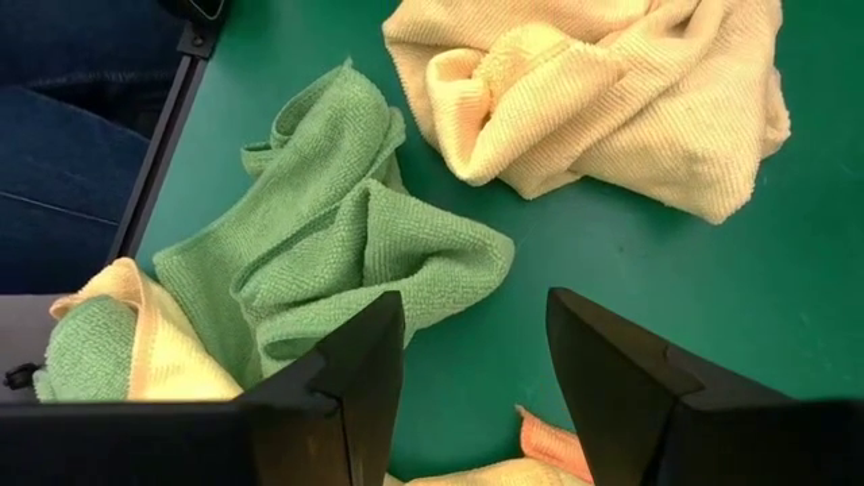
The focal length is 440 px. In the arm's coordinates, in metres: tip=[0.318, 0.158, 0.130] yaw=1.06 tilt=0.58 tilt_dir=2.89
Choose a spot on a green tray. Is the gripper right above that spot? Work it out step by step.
Green tray: pixel (648, 270)
Going straight down, the gripper lands at: (489, 324)
Offset right in the picture ≈ 0.083 m
Offset up in the picture ≈ 0.027 m
Picture right, in the arm's axes = (cos(yaw), sin(yaw)) = (cos(1.06), sin(1.06)) = (0.489, 0.872)
Picture up, in the arm's axes = (-sin(yaw), cos(yaw)) = (-0.872, 0.489)
Move = offset right × picture right + offset up × picture up = 0.083 × (0.489, 0.872) + 0.027 × (-0.872, 0.489) = (0.017, 0.086) m
Goal = tip + move = (0.318, 0.158) + (0.017, 0.086) = (0.335, 0.244) m
Length of the move = √(0.017² + 0.086²) = 0.088 m
Lined up (within 0.02 m)? 0.088 ≥ 0.02, so no
